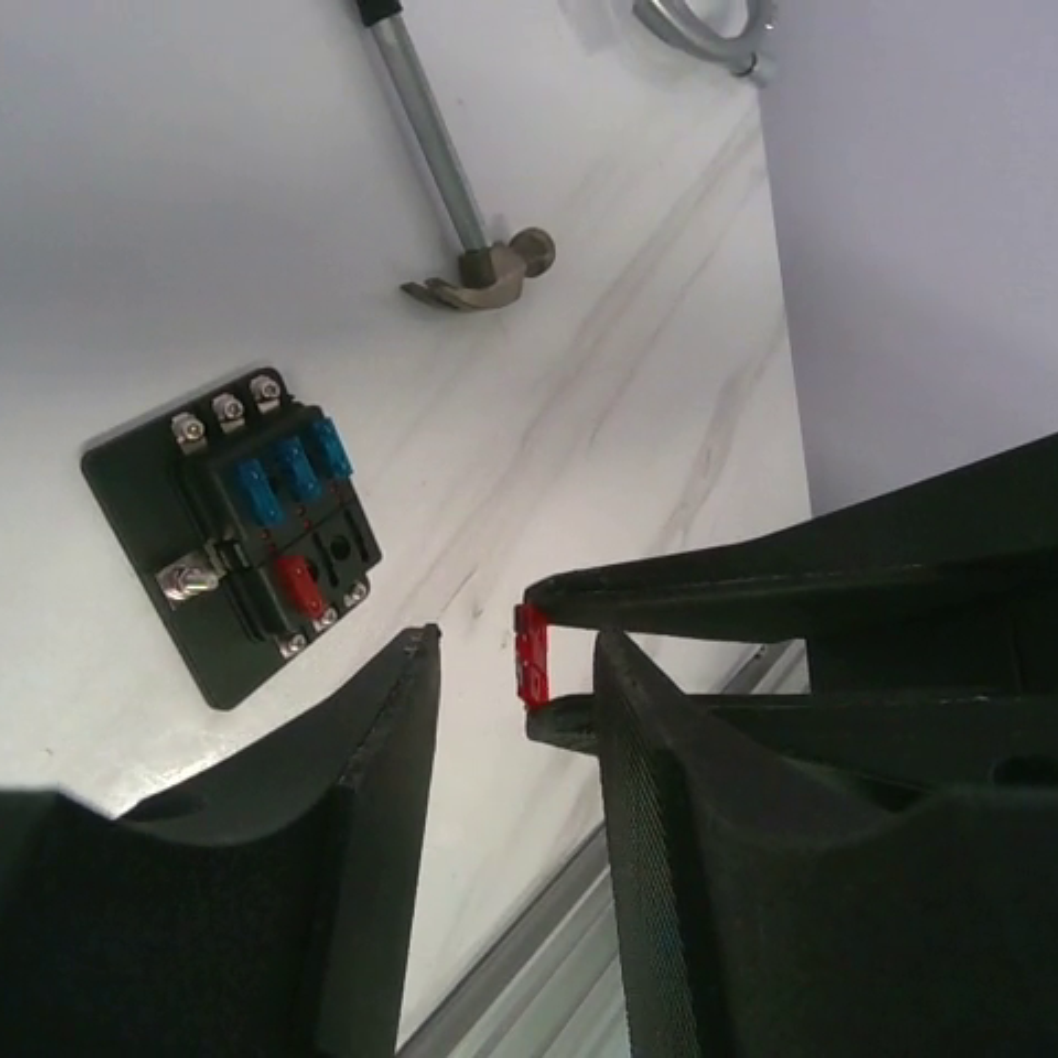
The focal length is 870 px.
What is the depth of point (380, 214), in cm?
31.5
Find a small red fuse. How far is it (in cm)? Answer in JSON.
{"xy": [532, 644], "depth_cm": 16.0}
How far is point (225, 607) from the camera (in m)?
0.257
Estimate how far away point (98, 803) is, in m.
0.230
